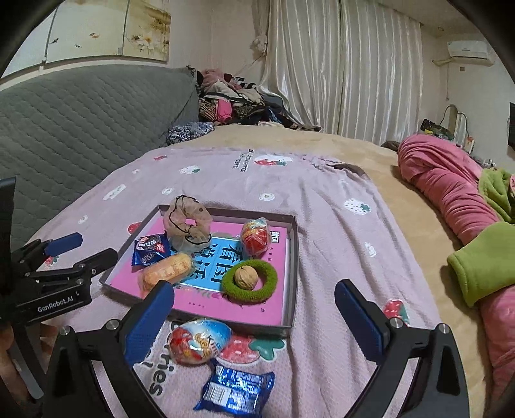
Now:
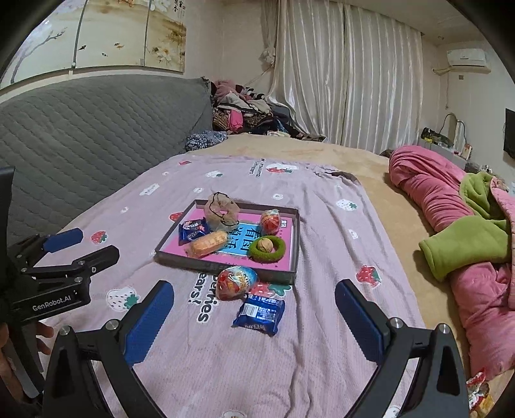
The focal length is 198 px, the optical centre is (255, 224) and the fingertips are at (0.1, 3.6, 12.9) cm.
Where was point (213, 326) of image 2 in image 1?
[170, 402]
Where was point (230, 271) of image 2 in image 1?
[187, 330]
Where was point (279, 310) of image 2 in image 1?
[264, 392]
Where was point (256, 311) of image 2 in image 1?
[227, 396]
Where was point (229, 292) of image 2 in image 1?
[188, 360]
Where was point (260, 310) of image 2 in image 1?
[234, 394]
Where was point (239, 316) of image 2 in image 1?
[202, 398]
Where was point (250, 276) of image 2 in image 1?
[219, 337]
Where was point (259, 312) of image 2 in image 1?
[232, 397]
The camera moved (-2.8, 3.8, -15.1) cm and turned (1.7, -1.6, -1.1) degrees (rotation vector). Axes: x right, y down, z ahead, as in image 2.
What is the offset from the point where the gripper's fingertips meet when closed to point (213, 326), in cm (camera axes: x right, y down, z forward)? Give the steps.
Match in image 1: (170, 402)
Lens distortion: too large to triangulate
Depth by eye ≈ 27.9 cm
Right of the camera ≈ -6.6 cm
Down from the camera ≈ 16.2 cm
Offset = (right, down, depth) − fingertips = (-6.6, 16.2, 27.9) − (0.1, 3.6, 12.9) = (-6.7, 12.6, 15.0) cm
Between the fingers? no
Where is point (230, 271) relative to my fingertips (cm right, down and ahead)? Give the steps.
Match in image 1: (187, 330)
Lens distortion: too large to triangulate
Depth by eye ≈ 33.2 cm
Right of the camera ≈ -4.4 cm
Down from the camera ≈ 8.0 cm
Offset = (right, down, depth) − fingertips = (-4.4, 8.0, 33.2) − (0.1, 3.6, 12.9) = (-4.5, 4.4, 20.3) cm
Between the fingers? no
